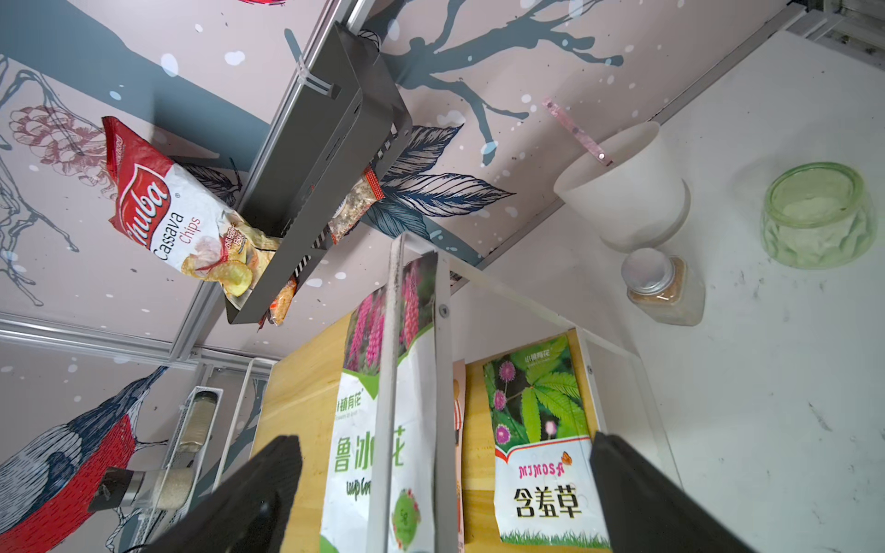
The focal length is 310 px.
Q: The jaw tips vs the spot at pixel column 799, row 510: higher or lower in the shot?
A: higher
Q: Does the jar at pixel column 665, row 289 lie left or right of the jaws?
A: right
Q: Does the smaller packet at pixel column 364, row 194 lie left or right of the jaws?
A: left
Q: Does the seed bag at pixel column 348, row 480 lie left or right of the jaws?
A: left
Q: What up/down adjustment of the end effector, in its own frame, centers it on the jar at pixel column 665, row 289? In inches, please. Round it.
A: 2 in down
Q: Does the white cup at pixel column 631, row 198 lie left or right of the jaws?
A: right
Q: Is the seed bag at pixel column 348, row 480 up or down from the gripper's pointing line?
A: down
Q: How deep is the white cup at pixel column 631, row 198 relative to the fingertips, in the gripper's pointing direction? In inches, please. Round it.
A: 11 in
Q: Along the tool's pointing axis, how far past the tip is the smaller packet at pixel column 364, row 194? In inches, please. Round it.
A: 11 in
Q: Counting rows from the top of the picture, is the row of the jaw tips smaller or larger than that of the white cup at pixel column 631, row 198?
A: larger
